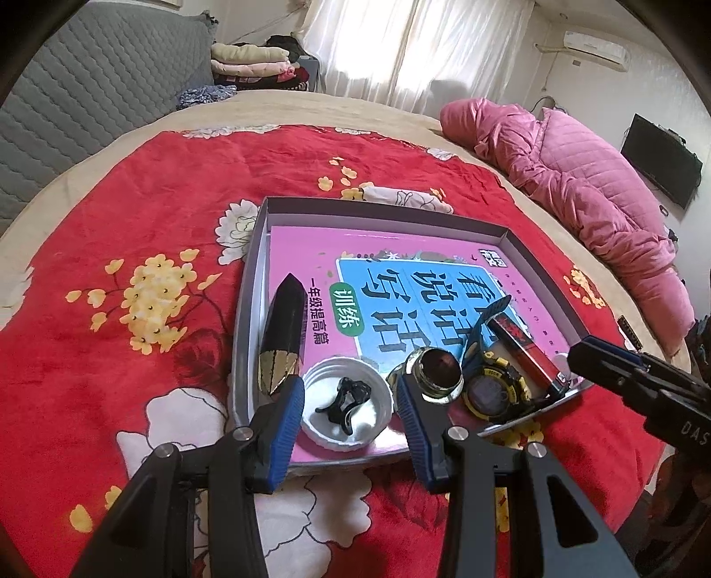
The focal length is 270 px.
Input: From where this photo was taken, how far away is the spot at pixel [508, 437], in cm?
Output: 15.8
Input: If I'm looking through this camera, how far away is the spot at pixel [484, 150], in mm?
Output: 740
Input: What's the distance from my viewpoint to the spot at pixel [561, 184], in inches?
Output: 22.0
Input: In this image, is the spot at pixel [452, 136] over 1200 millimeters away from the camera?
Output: no
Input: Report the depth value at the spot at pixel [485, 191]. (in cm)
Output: 47.8
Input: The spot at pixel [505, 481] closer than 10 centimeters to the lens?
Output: yes
